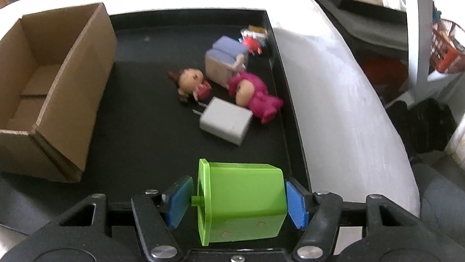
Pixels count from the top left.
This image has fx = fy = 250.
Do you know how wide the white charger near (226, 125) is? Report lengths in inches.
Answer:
2 in
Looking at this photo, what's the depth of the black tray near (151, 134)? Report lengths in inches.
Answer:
9 in
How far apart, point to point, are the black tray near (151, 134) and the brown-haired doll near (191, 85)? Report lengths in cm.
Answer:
7 cm
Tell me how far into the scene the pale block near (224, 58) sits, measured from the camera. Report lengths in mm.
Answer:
261 mm
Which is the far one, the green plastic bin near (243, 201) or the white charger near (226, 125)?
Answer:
The white charger
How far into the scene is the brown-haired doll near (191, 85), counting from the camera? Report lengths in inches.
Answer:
10 in
